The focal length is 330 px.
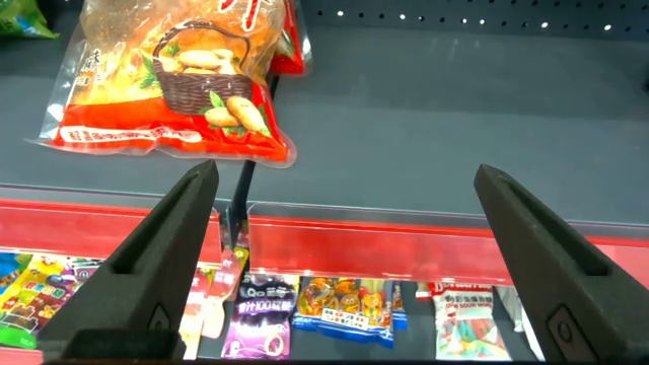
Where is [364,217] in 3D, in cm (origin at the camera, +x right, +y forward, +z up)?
(2.5, 20.0, -1.8)

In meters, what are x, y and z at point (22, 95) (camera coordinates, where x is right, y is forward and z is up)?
(-0.240, 0.264, 0.073)

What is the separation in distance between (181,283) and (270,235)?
116 mm

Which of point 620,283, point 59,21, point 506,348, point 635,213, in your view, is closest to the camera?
point 620,283

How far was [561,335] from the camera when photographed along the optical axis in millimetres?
79

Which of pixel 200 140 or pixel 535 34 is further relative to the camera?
pixel 535 34

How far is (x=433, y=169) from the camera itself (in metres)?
0.222

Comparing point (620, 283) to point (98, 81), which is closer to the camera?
point (620, 283)

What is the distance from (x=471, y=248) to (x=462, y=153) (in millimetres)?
69

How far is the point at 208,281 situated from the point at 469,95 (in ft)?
1.607

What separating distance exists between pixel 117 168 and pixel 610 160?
0.339 metres

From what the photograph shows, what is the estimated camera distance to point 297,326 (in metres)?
0.541

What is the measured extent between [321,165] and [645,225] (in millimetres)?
194

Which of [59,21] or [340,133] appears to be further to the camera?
[59,21]

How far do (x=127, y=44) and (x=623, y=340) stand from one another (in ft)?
0.906

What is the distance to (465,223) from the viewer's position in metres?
0.198

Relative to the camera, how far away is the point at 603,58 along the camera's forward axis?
0.353m

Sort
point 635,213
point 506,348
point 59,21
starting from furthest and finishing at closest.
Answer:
point 506,348 → point 59,21 → point 635,213

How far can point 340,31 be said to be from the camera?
1.250ft

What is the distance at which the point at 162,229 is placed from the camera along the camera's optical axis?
8.9 centimetres

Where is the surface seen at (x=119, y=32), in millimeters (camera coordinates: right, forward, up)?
(-140, 227, 106)

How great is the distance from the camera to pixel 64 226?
21.1 centimetres

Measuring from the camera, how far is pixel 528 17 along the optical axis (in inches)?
15.39
